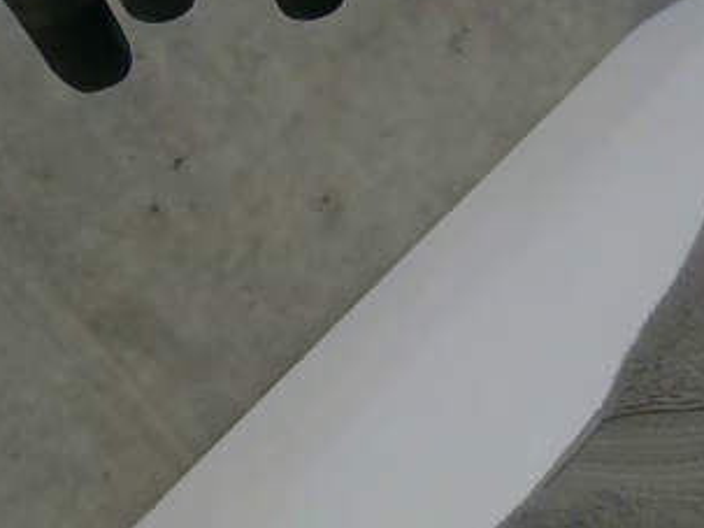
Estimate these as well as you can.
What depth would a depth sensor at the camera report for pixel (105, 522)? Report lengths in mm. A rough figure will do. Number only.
615
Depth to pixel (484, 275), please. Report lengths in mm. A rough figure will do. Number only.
586
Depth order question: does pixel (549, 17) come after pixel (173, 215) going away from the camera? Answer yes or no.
Yes.
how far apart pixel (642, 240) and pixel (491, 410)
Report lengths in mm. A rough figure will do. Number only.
131
